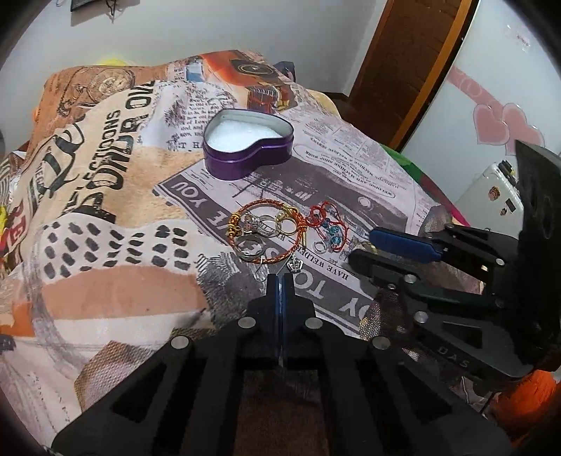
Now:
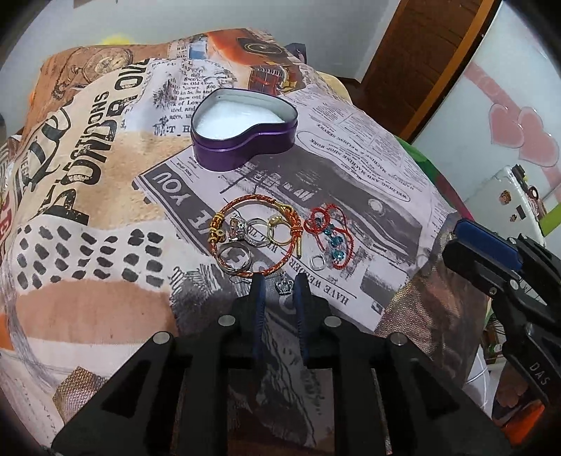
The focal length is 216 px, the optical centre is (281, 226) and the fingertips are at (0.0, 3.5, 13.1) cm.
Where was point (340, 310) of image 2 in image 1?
[343, 284]
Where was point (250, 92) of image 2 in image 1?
[250, 111]
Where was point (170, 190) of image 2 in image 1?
[189, 195]
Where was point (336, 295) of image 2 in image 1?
[337, 273]
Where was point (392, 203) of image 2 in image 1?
[379, 200]
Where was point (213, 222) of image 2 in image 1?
[231, 220]
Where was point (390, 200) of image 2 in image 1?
[377, 197]
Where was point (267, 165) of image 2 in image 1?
[270, 173]
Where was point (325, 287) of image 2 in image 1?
[328, 267]
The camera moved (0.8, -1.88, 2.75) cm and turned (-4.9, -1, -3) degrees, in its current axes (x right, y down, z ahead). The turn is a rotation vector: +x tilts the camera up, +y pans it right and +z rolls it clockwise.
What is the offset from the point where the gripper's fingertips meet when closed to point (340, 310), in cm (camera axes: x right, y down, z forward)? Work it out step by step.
Match in image 1: (343, 284)
Lens distortion: small
With the camera's turn undone = (343, 284) rotated by (4.9, 1, 3) degrees = (343, 268)
Parallax in y = 268 - 310 = -42 px
Pixels from centre = 268 - 226 = 42 px
Depth = (focal length * move down - pixels from centre * move ahead) / parallax = (216 * (-1.88) - 42 * 2.75) / (-42) = (-406.08 - 115.5) / (-42) = -521.58 / (-42) = 12.4 cm
Right of the camera ~ 3.7 cm
Down from the camera ~ 5.3 cm
Offset = (right, down, depth) - fingertips = (3.7, 5.3, 12.4) - (0.0, 3.5, 13.1) = (3.7, 1.8, -0.7) cm
Would the fingertips close on that exact spot? maybe
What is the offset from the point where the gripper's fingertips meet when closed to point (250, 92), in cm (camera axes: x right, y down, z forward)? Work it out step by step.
Match in image 1: (250, 111)
Lens distortion: too large to triangulate
Depth by eye ~ 19.5 cm
Right of the camera ~ -3.2 cm
Down from the camera ~ -14.1 cm
Offset = (right, down, depth) - fingertips = (-3.2, -14.1, 19.5) - (0.0, 3.5, 13.1) = (-3.2, -17.6, 6.4) cm
Would the fingertips close on that exact spot? no
